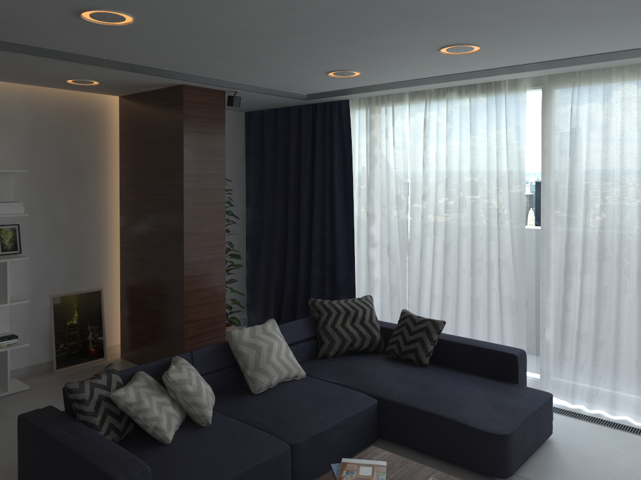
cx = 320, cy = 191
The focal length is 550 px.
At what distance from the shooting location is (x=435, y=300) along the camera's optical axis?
5.07 metres

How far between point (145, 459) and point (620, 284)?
3.35 meters

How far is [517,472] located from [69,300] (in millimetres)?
4002

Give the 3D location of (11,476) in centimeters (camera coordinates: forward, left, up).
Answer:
(323, 180, -167)

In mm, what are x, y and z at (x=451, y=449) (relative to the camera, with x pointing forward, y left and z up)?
(3320, -784, -1557)

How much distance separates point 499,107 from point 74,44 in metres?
3.24

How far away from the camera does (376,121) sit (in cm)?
549

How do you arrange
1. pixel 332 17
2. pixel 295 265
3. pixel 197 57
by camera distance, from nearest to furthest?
pixel 332 17
pixel 197 57
pixel 295 265

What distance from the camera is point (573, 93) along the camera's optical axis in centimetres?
417

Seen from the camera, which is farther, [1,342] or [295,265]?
[295,265]

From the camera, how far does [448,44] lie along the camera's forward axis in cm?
332

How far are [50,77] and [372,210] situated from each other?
308 centimetres

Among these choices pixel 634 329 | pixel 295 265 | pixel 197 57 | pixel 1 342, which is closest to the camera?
pixel 197 57

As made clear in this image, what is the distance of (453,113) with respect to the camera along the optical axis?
4900 mm

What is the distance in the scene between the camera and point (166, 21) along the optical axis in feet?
9.36

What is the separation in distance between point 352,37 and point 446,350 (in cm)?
251

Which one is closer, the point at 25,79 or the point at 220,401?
the point at 220,401

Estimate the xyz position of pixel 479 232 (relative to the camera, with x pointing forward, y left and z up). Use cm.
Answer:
(477, -138, -36)

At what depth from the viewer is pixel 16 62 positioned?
3.84 meters

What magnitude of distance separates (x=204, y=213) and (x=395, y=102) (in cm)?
207

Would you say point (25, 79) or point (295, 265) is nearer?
point (25, 79)

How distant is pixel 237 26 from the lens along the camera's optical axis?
9.66ft

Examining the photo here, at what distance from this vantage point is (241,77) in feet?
14.4
